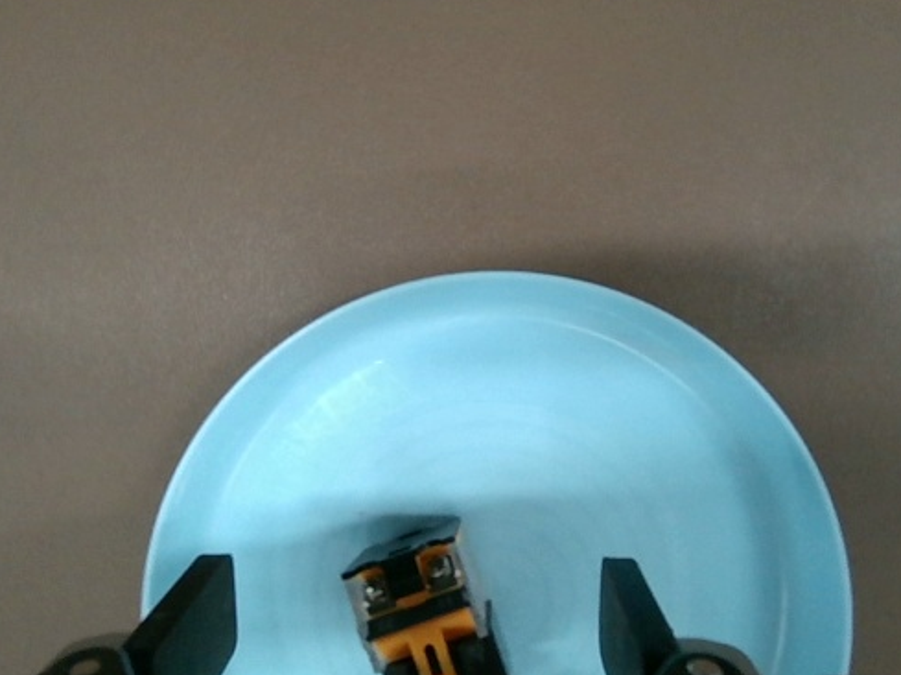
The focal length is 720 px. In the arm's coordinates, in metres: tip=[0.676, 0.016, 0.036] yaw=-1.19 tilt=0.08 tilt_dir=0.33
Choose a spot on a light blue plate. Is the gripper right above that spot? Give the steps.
Light blue plate: pixel (538, 408)
Going straight down, the gripper lands at: (417, 594)
Gap right in the picture ≈ 0.033 m
Gap up in the picture ≈ 0.041 m
Picture right, in the arm's axes = (cos(yaw), sin(yaw)) = (cos(-1.19), sin(-1.19)) = (0.372, -0.928)
Picture up, in the arm's axes = (-sin(yaw), cos(yaw)) = (0.928, 0.372)
Move = gap right * picture right + gap up * picture up = 0.033 * (0.372, -0.928) + 0.041 * (0.928, 0.372) = (0.050, -0.015) m
New position = tip + move = (0.676, 0.016) + (0.050, -0.015) = (0.726, 0.001) m
Distance to move = sqrt(0.050^2 + (-0.015)^2) = 0.052 m
Lined up (within 0.02 m)? 0.052 >= 0.02, so no
